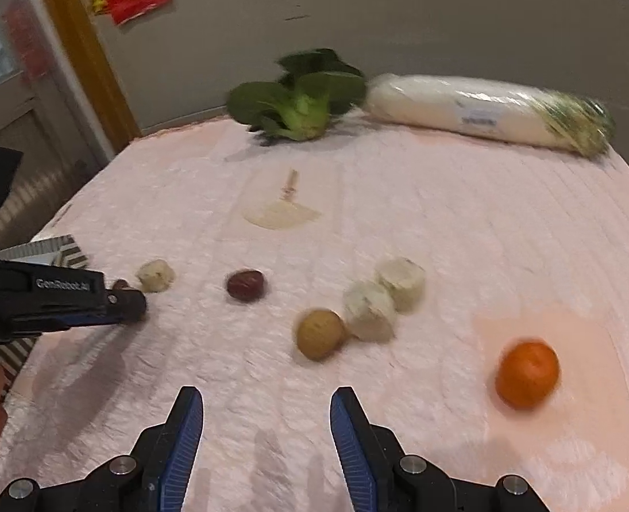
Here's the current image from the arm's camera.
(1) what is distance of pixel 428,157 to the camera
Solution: about 35.2 centimeters
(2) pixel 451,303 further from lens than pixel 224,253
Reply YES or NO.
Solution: NO
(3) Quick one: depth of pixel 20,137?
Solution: about 50.5 centimeters
